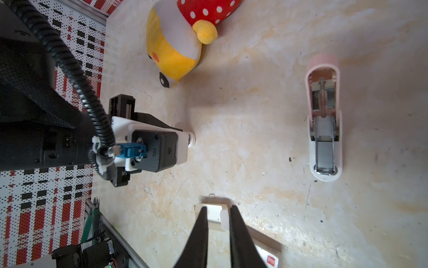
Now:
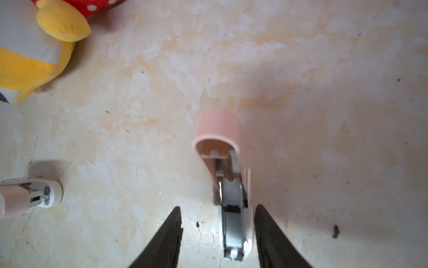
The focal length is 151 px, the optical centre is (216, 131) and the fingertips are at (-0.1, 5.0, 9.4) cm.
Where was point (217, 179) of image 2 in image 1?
[312, 115]
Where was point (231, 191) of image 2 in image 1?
[324, 125]
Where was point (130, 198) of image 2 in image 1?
[236, 143]
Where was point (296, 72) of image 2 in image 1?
[389, 28]
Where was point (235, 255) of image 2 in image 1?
[327, 172]
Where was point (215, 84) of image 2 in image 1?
[306, 54]
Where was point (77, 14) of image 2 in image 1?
[213, 26]
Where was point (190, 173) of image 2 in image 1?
[284, 122]
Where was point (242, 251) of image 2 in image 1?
[333, 170]
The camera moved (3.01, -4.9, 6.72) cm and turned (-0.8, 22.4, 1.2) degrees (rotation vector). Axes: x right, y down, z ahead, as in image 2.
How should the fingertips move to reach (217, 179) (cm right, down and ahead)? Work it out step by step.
Same point in image 1: (312, 115)
Lens distortion: small
With the camera's turn undone = (312, 115) rotated by (0.8, -22.4, -1.2) degrees = (243, 114)
Disparity in y = 114 − 179 = -65 px
Pixels from centre = 114 − 131 = -17 px
Depth = (focal length × move down − pixels from centre × move ahead) ÷ disparity = (151 × (-4.9) − (-17) × 6.72) ÷ (-65) = (-739.9 − (-114.24)) ÷ (-65) = -625.66 ÷ (-65) = 9.6 cm
Right of the camera ≈ 0.0 cm
Down from the camera ≈ 2.9 cm
From the fingertips = (right, down, depth) − fingertips = (0.0, 2.9, 9.6) − (-0.1, 5.0, 9.4) = (0.1, -2.1, 0.2) cm
Is that point where the fingertips would close? maybe
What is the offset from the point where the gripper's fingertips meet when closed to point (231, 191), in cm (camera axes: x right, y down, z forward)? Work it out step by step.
Same point in image 1: (324, 125)
Lens distortion: small
With the camera's turn undone = (324, 125) rotated by (0.8, -22.4, -1.2) degrees = (251, 123)
Disparity in y = 123 − 191 = -68 px
Pixels from centre = 123 − 131 = -8 px
Depth = (focal length × move down − pixels from centre × move ahead) ÷ disparity = (151 × (-4.9) − (-8) × 6.72) ÷ (-68) = (-739.9 − (-53.76)) ÷ (-68) = -686.14 ÷ (-68) = 10.1 cm
Right of the camera ≈ 1.0 cm
Down from the camera ≈ 3.8 cm
From the fingertips = (right, down, depth) − fingertips = (1.0, 3.8, 10.1) − (-0.1, 5.0, 9.4) = (1.1, -1.2, 0.7) cm
Is that point where the fingertips would close? maybe
